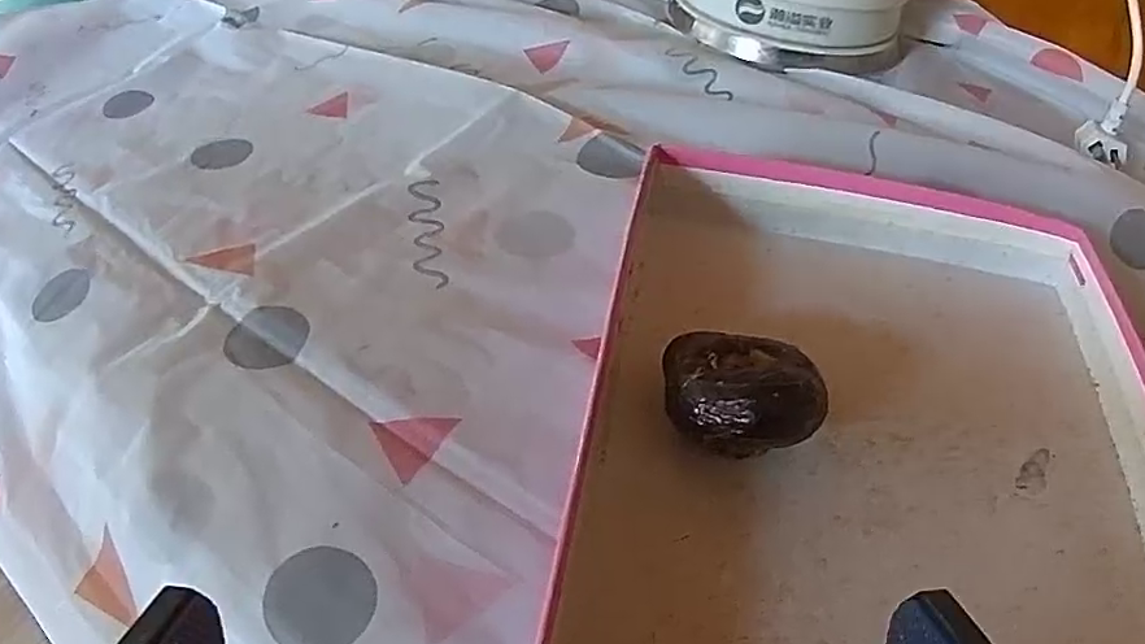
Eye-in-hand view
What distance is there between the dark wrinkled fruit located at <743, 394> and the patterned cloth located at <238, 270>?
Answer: 19.0 centimeters
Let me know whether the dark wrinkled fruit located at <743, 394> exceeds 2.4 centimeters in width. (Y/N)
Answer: Y
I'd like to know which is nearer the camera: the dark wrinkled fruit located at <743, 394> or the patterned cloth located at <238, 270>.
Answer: the dark wrinkled fruit
